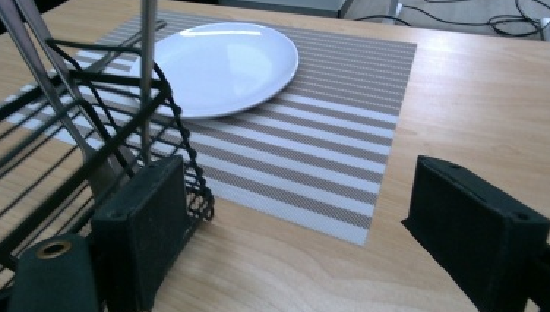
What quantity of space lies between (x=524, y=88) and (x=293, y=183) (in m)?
0.27

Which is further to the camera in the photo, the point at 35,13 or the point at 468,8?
the point at 468,8

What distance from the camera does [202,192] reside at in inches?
8.94

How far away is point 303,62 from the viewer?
39.5 cm

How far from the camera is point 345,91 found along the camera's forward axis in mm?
350

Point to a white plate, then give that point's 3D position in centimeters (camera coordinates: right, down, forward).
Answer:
[225, 65], at (-6.1, -11.3, 39.5)

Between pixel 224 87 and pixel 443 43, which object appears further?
pixel 443 43

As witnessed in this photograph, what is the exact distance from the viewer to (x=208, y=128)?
1.064ft

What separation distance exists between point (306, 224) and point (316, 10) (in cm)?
174.3

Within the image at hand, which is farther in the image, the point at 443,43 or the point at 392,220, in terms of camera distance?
the point at 443,43

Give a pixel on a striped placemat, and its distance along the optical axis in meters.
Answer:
(326, 150), 0.293 meters

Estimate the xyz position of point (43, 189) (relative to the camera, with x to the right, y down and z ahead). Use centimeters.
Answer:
(-21.1, 3.1, 28.4)

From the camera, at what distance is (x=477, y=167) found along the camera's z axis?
0.882ft

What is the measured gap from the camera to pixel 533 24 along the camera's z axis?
62.19 inches

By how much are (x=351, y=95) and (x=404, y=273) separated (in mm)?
193

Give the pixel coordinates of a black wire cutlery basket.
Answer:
(70, 157)

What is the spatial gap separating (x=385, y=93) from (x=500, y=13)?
1832 millimetres

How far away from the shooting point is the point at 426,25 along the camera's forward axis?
1.65 meters

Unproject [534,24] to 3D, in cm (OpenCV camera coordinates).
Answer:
(128.0, -65.0, 157.9)

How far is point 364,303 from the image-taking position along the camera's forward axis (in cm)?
20.3
